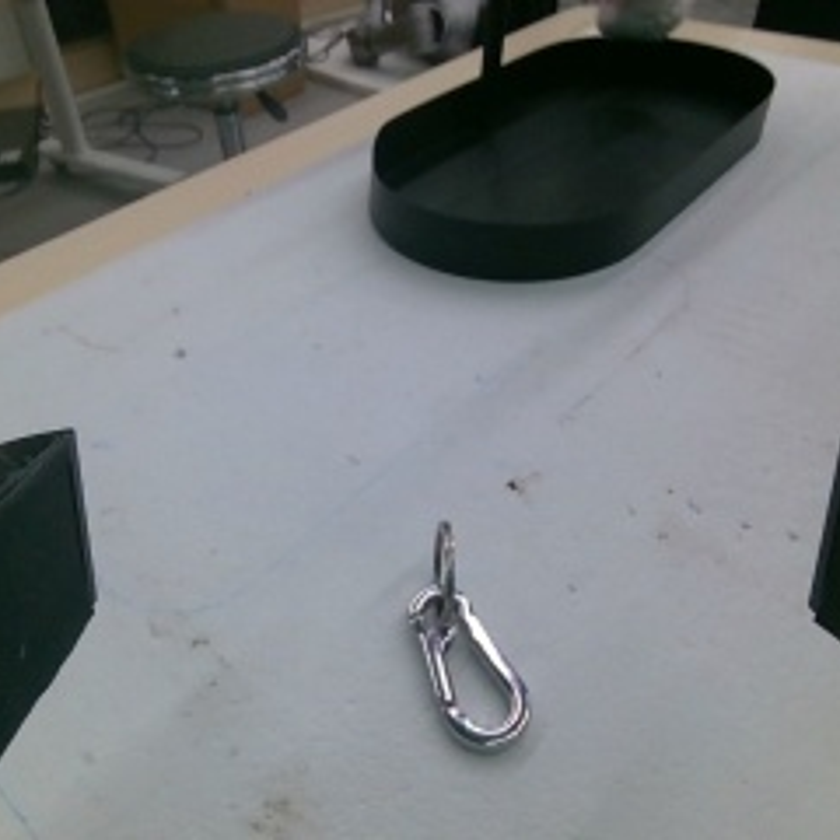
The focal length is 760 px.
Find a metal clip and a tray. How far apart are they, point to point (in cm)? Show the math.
Metal clip: at (442, 621), depth ≈ 21.9 cm
Tray: at (540, 166), depth ≈ 44.1 cm
Gap in the image plane ≈ 21.9 cm
Depth gap = 44.1 - 21.9 = 22.2 cm
Total distance = √(gap in the image plane² + depth gap²) = √(21.9² + 22.2²) = 31.2 cm
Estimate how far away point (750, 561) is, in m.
0.233
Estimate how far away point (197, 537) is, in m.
0.251
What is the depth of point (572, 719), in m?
0.199
